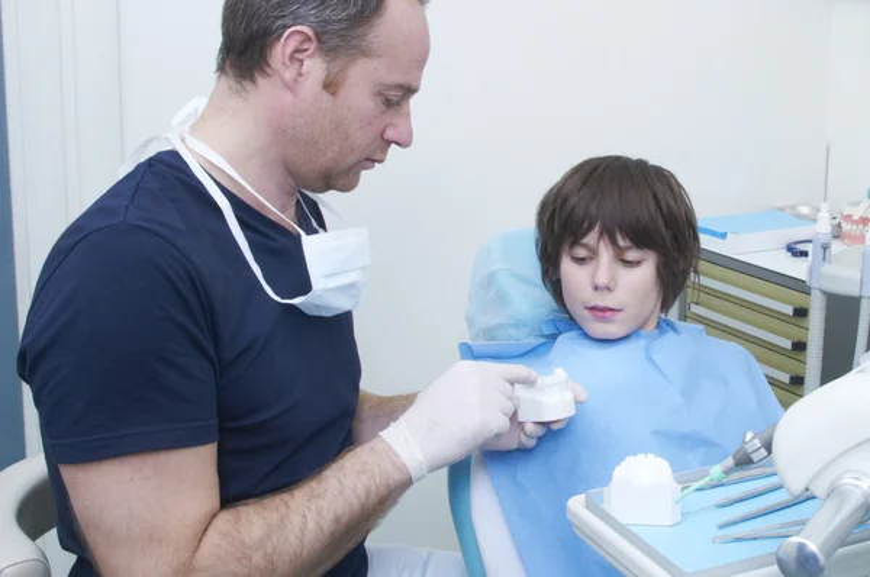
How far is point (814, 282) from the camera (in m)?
1.608
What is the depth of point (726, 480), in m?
0.844
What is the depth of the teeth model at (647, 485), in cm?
77.6
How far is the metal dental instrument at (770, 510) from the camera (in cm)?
78.1
